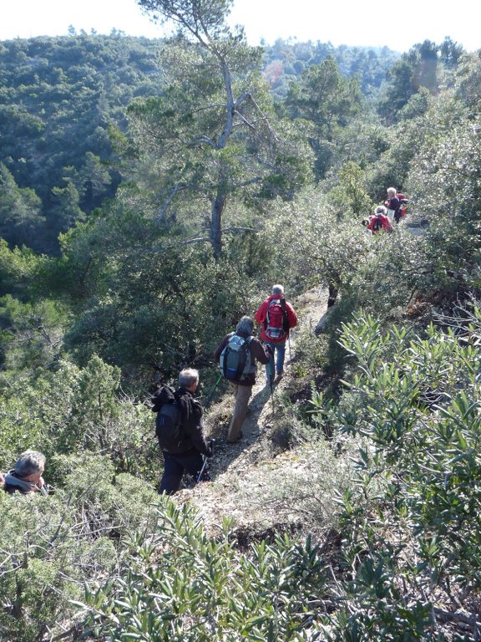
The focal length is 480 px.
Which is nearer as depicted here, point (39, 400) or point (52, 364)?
point (39, 400)

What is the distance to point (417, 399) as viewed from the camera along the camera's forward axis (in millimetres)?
2221

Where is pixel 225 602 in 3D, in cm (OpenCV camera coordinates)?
(-6, 118, 202)

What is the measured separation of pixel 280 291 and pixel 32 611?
14.7 ft

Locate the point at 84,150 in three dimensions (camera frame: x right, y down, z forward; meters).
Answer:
(-15.48, -16.97, 47.88)

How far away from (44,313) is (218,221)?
9669mm

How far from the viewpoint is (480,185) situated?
572cm

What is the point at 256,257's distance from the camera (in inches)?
426

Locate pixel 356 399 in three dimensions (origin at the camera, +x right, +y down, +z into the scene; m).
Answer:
(0.55, 0.37, 2.28)

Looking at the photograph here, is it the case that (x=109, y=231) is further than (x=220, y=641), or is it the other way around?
(x=109, y=231)

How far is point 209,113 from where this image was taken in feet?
38.6

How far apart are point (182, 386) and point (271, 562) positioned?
2.46m

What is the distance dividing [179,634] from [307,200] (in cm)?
927

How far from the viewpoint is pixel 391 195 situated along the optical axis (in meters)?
10.0

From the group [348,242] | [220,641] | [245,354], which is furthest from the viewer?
[348,242]

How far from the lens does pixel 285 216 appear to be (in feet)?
29.3

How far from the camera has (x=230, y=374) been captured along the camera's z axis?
5594mm

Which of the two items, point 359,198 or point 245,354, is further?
point 359,198

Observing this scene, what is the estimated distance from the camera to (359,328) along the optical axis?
238 centimetres

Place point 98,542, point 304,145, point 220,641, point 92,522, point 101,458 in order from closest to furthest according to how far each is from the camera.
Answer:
point 220,641 < point 98,542 < point 92,522 < point 101,458 < point 304,145

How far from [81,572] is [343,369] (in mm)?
4182

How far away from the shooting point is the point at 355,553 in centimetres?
216

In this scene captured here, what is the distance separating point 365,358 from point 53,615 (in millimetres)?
2113
